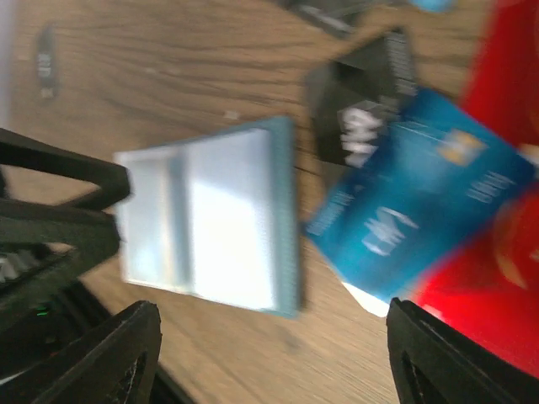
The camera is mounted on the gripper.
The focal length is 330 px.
Give the end-effector-frame move to the black card at <362, 110>, all three parts. In cm, please. Roughly is fine. Tell me briefly. -> 4 cm to the right, 5 cm up and 8 cm forward, relative to the hand.
How far are the fingers' ends from the bright blue card at <420, 194> (cm)? Roughly is fine. Tell me briefly. -> The gap is 8 cm.
